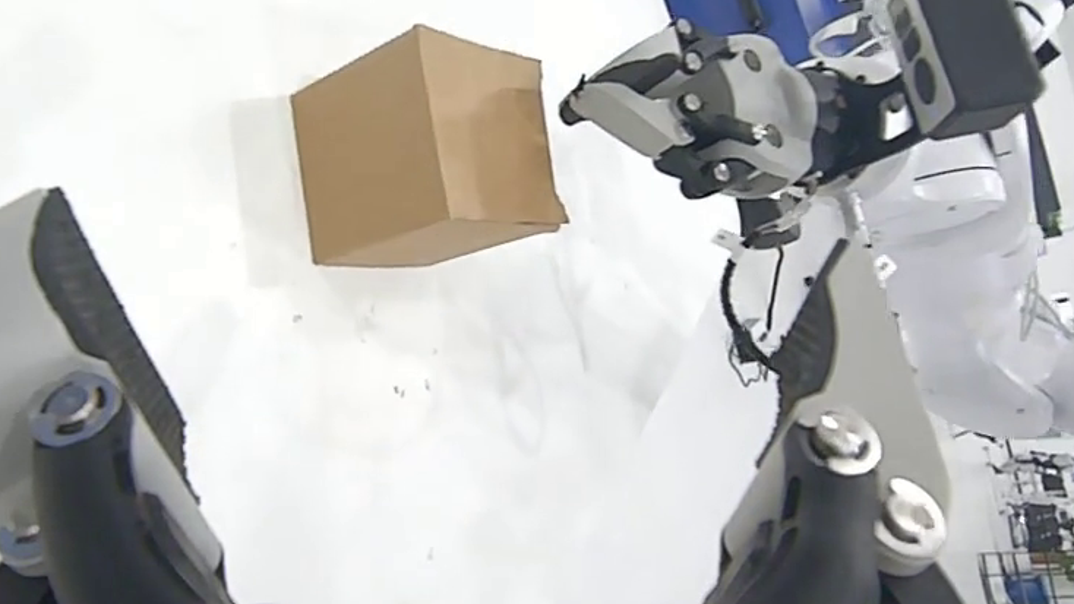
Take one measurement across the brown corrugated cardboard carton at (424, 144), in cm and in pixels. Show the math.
Actual size: about 10.9 cm
Endpoints: (300, 166), (544, 123)
Apparent size = sqrt((544 - 300)^2 + (166 - 123)^2) = 248 px
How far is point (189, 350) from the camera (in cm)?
25.1
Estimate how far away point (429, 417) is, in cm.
34.0
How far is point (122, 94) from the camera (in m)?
0.26
